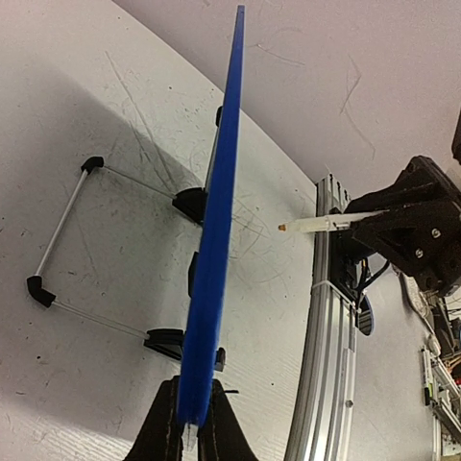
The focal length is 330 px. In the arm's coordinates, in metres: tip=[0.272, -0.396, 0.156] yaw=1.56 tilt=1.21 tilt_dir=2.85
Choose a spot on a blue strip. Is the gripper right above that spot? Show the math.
Blue strip: at (205, 309)
Where the gripper would land: (64, 410)
Error right in the picture ~ -0.028 m, ignoring height (the point only appears right of the landing spot because of the viewpoint)
Error up in the picture ~ 0.007 m
Picture right, in the arm's axes = (cos(yaw), sin(yaw)) = (cos(1.56), sin(1.56)) = (0.011, 1.000)
Picture up, in the arm's axes = (-sin(yaw), cos(yaw)) = (-1.000, 0.011)
Move = error right * picture right + error up * picture up = -0.028 * (0.011, 1.000) + 0.007 * (-1.000, 0.011) = (-0.007, -0.028) m
Goal = tip + move = (0.272, -0.396) + (-0.007, -0.028) = (0.265, -0.424) m
Length of the move = sqrt((-0.007)**2 + (-0.028)**2) = 0.029 m
Lined up (within 0.02 m)? 0.029 >= 0.02, so no
